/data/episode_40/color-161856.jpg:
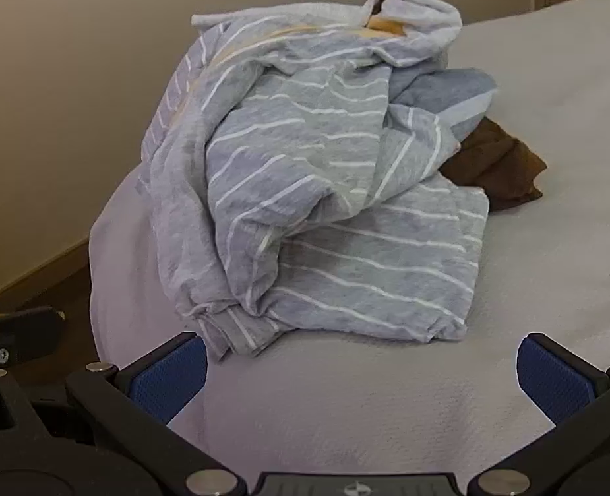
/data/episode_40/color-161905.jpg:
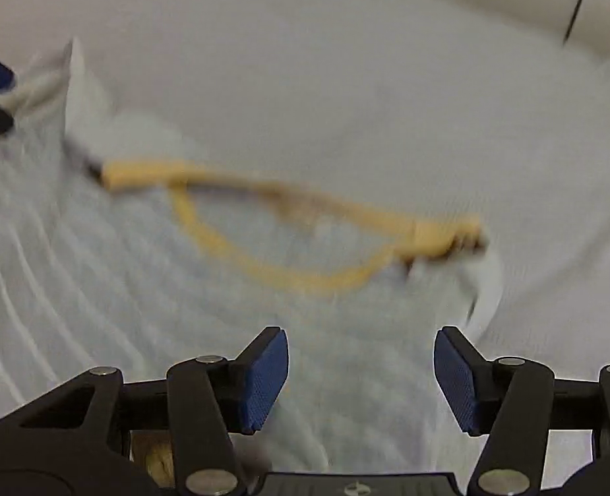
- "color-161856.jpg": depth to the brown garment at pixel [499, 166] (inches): 13.4
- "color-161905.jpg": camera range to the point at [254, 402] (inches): 4.0
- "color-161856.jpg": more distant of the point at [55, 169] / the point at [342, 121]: point at [55, 169]
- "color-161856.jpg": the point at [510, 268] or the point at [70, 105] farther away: point at [70, 105]
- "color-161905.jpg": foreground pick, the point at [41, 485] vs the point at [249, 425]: point at [41, 485]
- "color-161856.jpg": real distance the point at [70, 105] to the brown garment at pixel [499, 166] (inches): 50.9
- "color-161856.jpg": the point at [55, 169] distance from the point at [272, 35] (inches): 49.4
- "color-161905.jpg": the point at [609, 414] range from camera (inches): 2.7
